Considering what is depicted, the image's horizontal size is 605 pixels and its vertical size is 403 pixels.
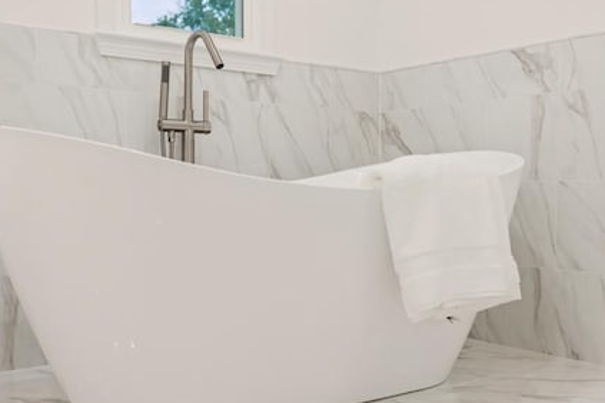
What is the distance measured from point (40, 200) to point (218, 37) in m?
1.50

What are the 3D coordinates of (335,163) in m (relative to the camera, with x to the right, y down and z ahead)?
(0.14, -0.16, 3.26)

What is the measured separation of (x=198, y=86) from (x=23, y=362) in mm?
1152

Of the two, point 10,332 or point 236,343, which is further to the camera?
point 10,332

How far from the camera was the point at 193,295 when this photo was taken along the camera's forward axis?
5.34 feet

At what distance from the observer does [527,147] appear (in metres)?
2.77

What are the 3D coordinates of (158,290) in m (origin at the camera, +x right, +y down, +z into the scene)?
(-0.31, 0.19, 1.59)

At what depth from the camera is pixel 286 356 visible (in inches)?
71.0

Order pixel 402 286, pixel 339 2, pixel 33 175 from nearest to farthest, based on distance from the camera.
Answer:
pixel 33 175
pixel 402 286
pixel 339 2

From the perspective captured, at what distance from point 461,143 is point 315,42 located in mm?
755

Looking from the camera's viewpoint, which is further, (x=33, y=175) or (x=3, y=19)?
(x=3, y=19)

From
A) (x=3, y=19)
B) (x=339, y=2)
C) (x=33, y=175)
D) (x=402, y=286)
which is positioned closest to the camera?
(x=33, y=175)

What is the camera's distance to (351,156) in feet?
10.9

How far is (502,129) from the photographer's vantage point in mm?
2853

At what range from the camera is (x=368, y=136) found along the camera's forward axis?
3386 mm

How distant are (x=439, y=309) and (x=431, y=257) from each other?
0.13 metres

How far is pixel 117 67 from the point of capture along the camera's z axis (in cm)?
262

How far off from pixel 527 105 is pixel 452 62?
42 centimetres

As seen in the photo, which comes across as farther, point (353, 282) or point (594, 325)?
point (594, 325)

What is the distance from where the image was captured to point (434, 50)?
3166 millimetres

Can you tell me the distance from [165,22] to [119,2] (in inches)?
10.1

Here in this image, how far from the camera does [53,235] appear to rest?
1.56 meters

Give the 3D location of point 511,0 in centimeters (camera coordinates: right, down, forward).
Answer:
(78, -75, 285)
